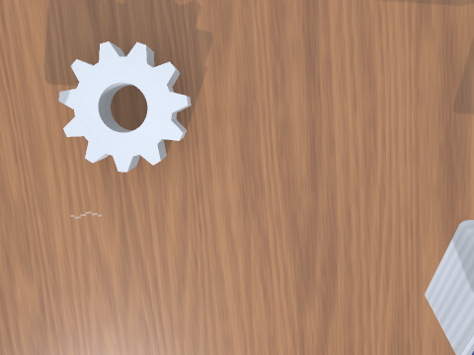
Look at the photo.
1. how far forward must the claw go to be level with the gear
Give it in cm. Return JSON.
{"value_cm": 4.2}
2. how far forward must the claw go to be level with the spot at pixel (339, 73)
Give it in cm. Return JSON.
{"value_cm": 5.4}
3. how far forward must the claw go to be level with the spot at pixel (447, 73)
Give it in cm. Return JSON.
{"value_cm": 5.2}
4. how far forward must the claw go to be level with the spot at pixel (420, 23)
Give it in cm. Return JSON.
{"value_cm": 5.9}
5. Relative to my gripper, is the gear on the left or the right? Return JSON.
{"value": "left"}
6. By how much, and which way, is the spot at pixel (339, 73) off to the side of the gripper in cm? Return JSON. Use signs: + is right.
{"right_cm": 4.1}
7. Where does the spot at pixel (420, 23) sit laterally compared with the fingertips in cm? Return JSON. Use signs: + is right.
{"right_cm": 6.3}
